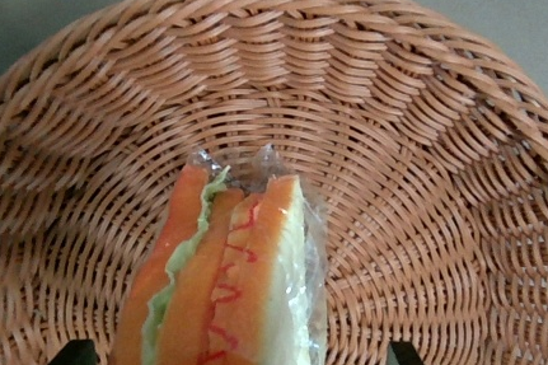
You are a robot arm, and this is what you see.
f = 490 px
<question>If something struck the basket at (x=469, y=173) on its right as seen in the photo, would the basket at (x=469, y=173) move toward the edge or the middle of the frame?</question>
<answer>The middle.</answer>
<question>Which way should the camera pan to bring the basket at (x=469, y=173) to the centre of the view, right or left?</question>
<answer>Right.</answer>
